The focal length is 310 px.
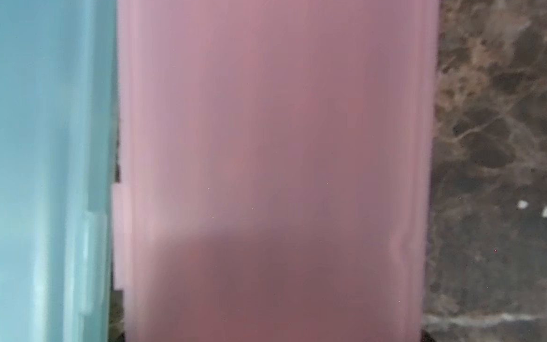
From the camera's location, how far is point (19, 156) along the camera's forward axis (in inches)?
3.37

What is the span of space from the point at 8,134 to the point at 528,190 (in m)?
0.145

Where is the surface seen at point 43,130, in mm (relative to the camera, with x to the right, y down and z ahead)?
(-63, -11, 85)

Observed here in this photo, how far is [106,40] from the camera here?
82 mm

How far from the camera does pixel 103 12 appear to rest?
0.266ft

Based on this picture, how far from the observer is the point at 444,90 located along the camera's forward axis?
0.086m

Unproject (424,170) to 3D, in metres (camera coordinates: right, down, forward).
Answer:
(0.042, 0.000, 0.088)

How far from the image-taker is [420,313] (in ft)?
0.305

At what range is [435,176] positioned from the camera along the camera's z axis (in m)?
0.089

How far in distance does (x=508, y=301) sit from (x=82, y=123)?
12.9 centimetres

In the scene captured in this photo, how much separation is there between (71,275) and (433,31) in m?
0.120

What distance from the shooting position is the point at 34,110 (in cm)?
8.4

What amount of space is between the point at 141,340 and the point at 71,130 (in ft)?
0.179

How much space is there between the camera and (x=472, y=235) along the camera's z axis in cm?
9.0

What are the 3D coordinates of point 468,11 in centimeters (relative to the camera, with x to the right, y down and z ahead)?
(5.2, -4.0, 8.3)

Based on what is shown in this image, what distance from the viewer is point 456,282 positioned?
9.2cm

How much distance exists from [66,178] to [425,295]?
0.349 ft
